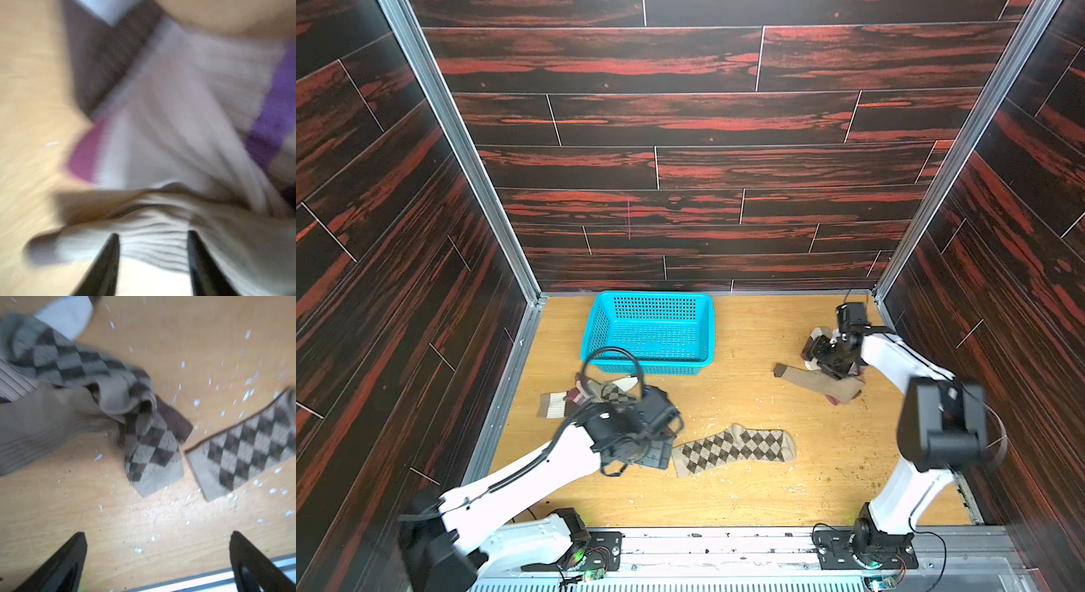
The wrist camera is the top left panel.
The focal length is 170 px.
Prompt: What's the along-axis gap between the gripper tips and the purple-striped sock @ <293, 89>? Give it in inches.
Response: About 0.5 in.

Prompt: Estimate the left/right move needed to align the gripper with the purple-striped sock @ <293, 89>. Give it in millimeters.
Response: About 63 mm to the right.

